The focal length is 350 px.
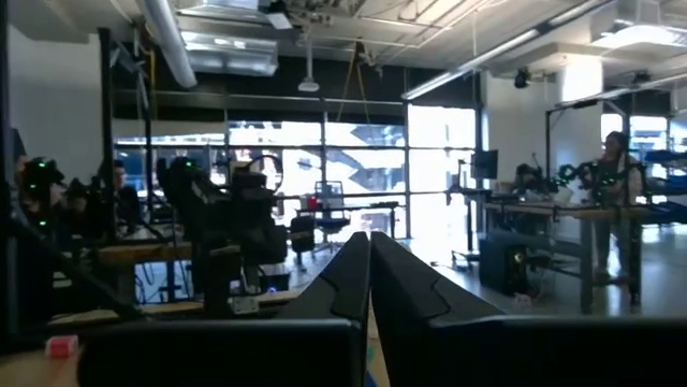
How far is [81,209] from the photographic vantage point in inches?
68.52

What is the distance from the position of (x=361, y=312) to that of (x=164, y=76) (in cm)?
489.8

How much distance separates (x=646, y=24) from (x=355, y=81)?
3.197m

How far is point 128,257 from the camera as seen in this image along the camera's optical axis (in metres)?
1.573

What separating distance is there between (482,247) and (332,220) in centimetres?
187.8

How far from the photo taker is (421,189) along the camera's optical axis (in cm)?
495.0

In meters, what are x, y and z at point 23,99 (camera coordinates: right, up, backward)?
(-2.938, 0.844, -3.206)

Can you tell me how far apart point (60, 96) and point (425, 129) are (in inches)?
166.20

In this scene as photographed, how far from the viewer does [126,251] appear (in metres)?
1.571

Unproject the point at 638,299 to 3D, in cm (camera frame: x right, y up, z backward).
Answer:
(262.9, -95.9, -307.3)

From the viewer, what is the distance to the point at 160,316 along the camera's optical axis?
2.357 feet

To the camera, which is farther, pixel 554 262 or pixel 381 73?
pixel 381 73

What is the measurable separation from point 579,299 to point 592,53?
325.5cm

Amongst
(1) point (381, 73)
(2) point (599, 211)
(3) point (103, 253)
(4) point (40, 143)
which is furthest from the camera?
(1) point (381, 73)

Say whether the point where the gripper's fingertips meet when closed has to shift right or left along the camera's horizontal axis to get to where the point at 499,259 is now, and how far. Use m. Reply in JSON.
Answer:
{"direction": "right", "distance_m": 1.550}

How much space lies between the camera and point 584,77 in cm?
447.0

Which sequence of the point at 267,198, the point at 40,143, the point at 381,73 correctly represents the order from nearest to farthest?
1. the point at 267,198
2. the point at 40,143
3. the point at 381,73

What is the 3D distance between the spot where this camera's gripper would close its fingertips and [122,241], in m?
1.962

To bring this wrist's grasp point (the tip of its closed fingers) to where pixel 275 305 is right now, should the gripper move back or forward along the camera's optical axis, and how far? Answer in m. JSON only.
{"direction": "forward", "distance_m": 0.681}

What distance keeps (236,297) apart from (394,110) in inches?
175.93

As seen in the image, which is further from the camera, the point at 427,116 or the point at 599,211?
the point at 427,116

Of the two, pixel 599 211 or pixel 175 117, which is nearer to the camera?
pixel 599 211

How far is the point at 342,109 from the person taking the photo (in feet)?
15.668

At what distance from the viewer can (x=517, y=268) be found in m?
3.385

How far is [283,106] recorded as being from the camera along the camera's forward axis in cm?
458.5

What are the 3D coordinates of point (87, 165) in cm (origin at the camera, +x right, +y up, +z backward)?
(-238.5, 24.4, -326.2)

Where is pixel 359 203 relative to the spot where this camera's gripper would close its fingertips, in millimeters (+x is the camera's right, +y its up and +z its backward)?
(227, -151, -4645)
